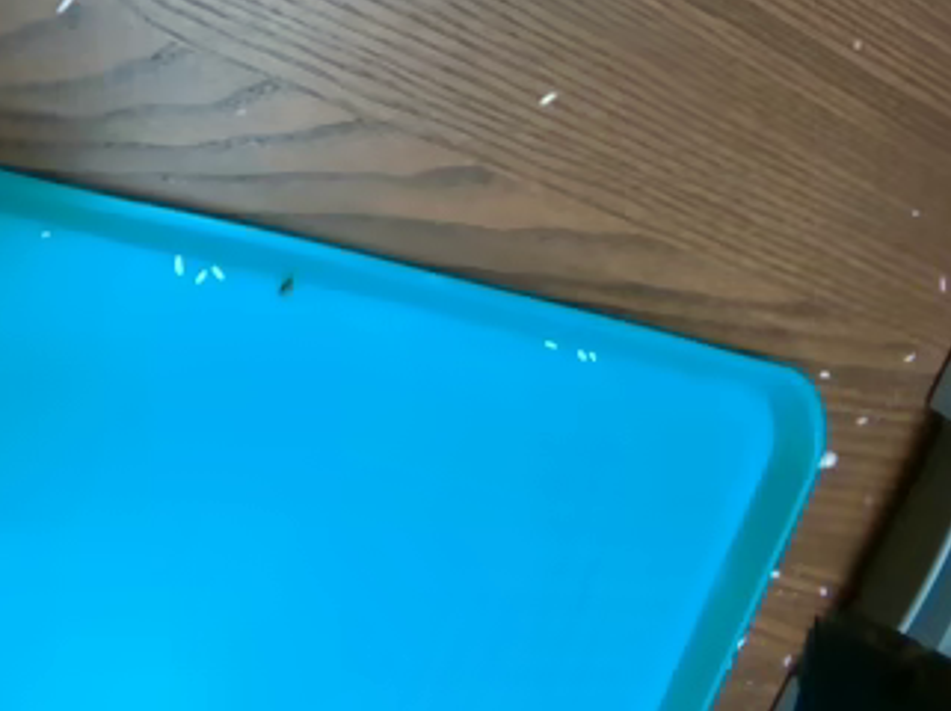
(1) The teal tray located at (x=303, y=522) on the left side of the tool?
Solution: yes
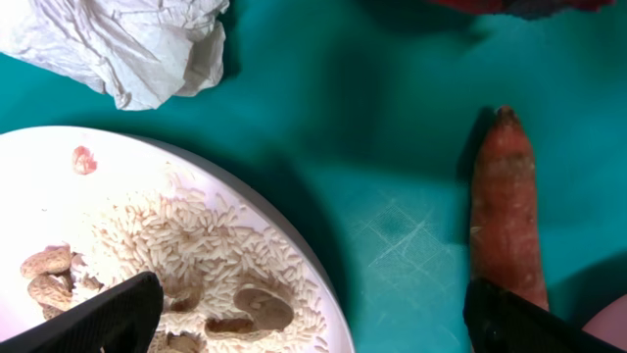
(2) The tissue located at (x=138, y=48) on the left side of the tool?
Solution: yes
